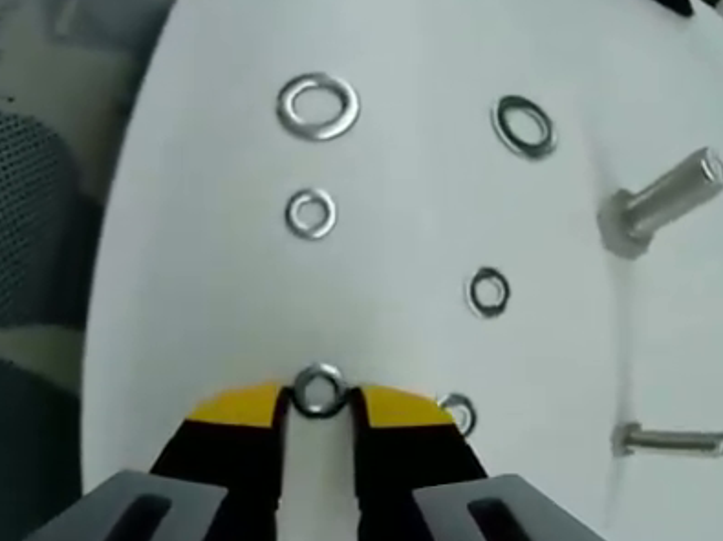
- the small washer at [319, 392] distance to camera: 130 mm.
- the point at [108, 368] z distance from camera: 120 mm.
- camera depth of the point at [70, 181]: 143 mm.
- the point at [291, 50] z distance from camera: 164 mm.
- depth order the point at [571, 322] vs the point at [561, 119] - farther: The point at [561, 119].
- lens-to-point at [432, 315] distance: 142 mm.
- the point at [345, 466] camera range: 125 mm.
- estimated 3D distance, the small washer at [319, 392] to the point at [561, 119]: 175 mm.
